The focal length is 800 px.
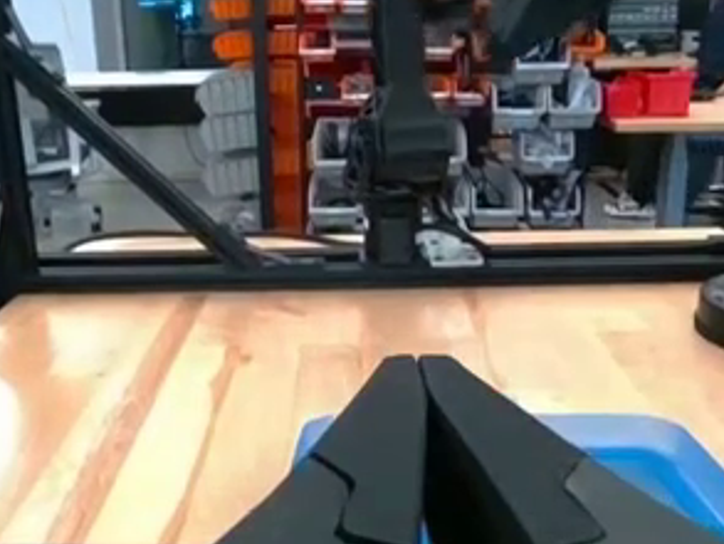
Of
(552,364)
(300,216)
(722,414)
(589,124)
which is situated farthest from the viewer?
(300,216)

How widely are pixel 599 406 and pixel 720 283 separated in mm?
199

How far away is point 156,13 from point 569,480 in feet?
15.56

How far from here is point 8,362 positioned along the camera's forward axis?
586 millimetres

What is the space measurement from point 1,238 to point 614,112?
1838 millimetres

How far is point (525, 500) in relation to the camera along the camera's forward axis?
2.64 inches

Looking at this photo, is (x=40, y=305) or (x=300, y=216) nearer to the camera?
(x=40, y=305)

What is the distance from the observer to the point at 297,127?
8.159 ft

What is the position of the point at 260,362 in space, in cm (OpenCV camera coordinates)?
(-7.4, 6.5, 58.6)

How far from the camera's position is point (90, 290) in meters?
0.73

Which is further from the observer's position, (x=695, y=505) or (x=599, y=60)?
(x=599, y=60)

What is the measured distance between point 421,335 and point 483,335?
4.7cm

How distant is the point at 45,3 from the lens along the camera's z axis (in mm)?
4310

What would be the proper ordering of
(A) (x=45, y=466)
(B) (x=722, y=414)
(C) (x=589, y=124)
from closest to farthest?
1. (A) (x=45, y=466)
2. (B) (x=722, y=414)
3. (C) (x=589, y=124)

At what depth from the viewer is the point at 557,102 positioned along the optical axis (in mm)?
2177

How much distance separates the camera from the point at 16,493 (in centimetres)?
43.0

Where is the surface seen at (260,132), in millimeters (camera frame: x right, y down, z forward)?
(-320, -440, 2501)

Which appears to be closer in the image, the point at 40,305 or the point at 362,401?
the point at 362,401

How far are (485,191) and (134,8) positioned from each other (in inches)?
115.03

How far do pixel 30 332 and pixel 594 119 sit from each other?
183.5 cm

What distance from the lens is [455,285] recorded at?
2.366 ft

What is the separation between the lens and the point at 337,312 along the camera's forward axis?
670mm

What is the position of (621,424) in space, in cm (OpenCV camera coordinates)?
(14.7, 8.6, 46.1)
